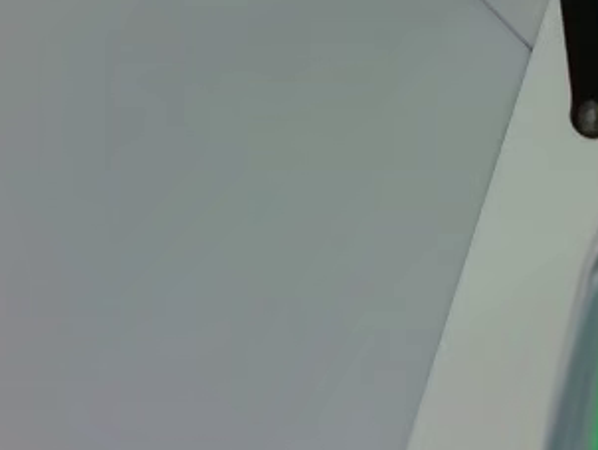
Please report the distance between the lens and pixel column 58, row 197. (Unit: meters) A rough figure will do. 0.42 m
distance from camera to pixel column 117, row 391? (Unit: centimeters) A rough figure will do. 43 cm
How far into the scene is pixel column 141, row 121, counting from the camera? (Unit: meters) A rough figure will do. 0.45 m
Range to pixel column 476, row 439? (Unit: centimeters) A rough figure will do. 48 cm
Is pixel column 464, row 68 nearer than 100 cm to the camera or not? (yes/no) Yes
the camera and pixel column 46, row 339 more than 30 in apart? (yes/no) No
